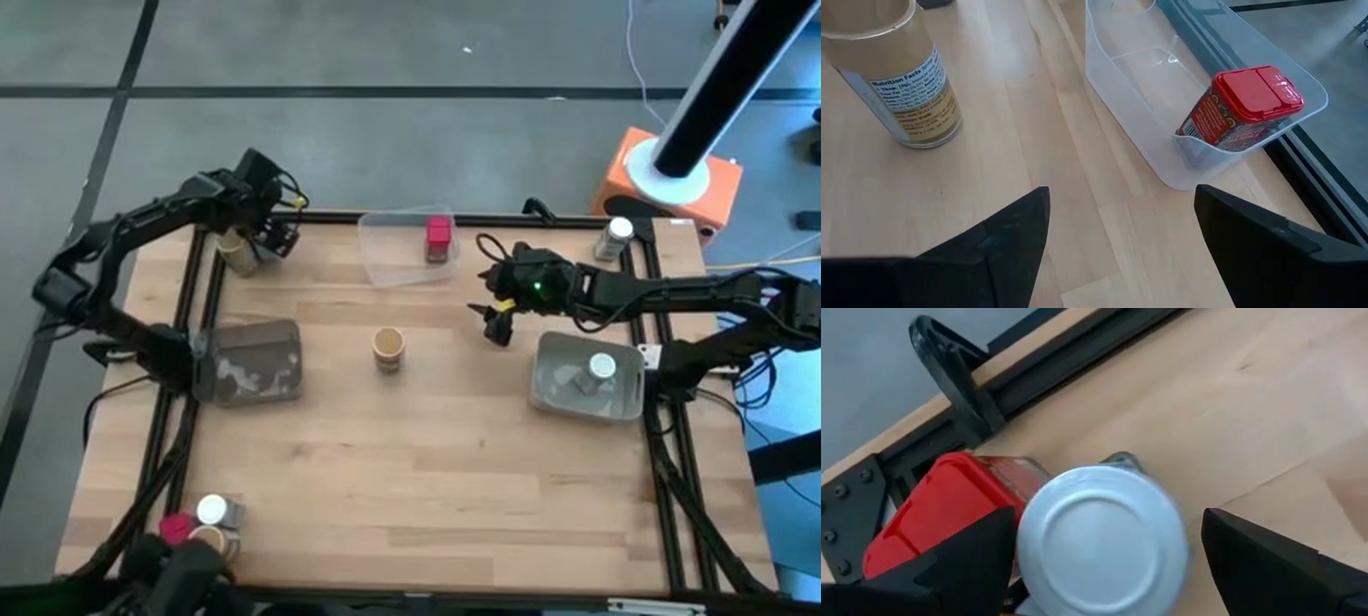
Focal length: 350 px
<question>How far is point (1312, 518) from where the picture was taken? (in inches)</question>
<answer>7.1</answer>
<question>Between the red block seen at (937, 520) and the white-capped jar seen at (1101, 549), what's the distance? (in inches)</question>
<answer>2.7</answer>
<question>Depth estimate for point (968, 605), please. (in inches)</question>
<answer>2.7</answer>
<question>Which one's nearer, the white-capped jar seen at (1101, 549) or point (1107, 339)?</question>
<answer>white-capped jar seen at (1101, 549)</answer>
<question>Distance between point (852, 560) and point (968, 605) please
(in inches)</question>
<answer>6.7</answer>
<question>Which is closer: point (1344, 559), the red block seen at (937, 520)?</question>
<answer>red block seen at (937, 520)</answer>
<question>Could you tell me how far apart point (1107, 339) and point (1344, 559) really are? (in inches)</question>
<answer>6.2</answer>
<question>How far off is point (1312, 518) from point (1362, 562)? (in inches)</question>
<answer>1.2</answer>
